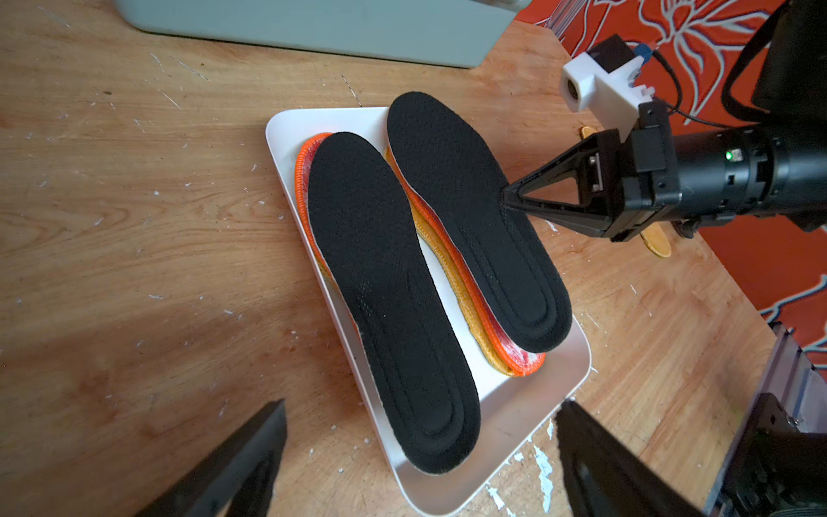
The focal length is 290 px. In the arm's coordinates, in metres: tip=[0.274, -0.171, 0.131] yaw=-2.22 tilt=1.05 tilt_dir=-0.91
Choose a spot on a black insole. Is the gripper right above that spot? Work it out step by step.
Black insole: pixel (470, 224)
Spot straight below the gripper: (347, 421)
Gap right in the picture ~ 0.084 m
Gap up in the picture ~ 0.143 m
Picture right, in the arm's axes = (cos(yaw), sin(yaw)) = (cos(-2.22), sin(-2.22)) = (-0.605, -0.797)
Picture up, in the arm's axes = (-sin(yaw), cos(yaw)) = (0.797, -0.605)
Move = gap right * picture right + gap up * picture up = 0.084 * (-0.605, -0.797) + 0.143 * (0.797, -0.605) = (0.063, -0.153) m
New position = tip + move = (0.274, -0.171) + (0.063, -0.153) = (0.337, -0.324) m
Distance to move = sqrt(0.063**2 + (-0.153)**2) = 0.165 m
Lined up (within 0.02 m)? 0.165 >= 0.02, so no
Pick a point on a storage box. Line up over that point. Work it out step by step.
Storage box: pixel (527, 402)
Spot straight below the gripper: (347, 421)
Gap right in the picture ~ 0.136 m
Gap up in the picture ~ 0.013 m
Picture right, in the arm's axes = (cos(yaw), sin(yaw)) = (cos(-2.22), sin(-2.22)) = (-0.605, -0.797)
Picture up, in the arm's axes = (-sin(yaw), cos(yaw)) = (0.797, -0.605)
Move = gap right * picture right + gap up * picture up = 0.136 * (-0.605, -0.797) + 0.013 * (0.797, -0.605) = (-0.072, -0.116) m
New position = tip + move = (0.274, -0.171) + (-0.072, -0.116) = (0.202, -0.287) m
Distance to move = sqrt((-0.072)**2 + (-0.116)**2) = 0.137 m
Already lined up (within 0.02 m)? 0.137 >= 0.02, so no
